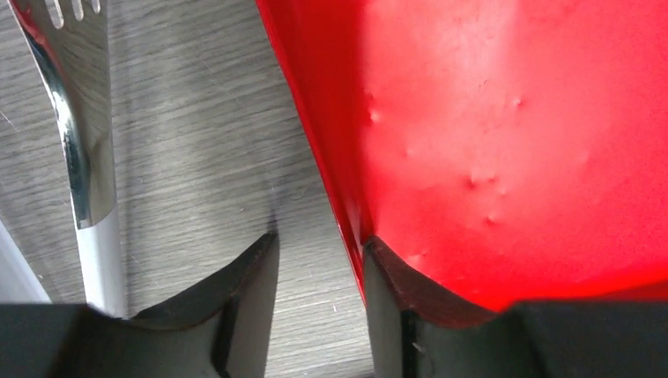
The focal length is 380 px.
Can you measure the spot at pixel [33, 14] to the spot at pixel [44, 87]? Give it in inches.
1.2 in

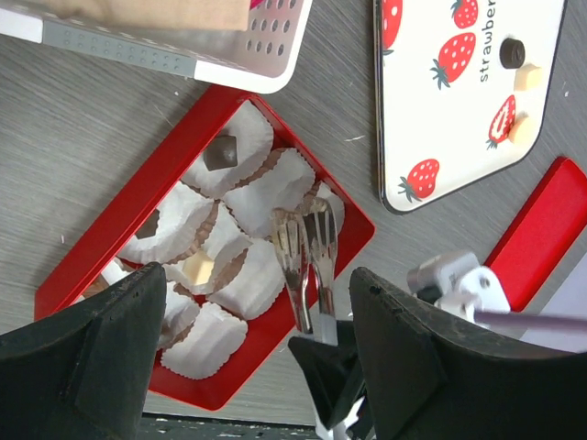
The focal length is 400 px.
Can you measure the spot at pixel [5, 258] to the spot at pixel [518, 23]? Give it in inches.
22.1 in

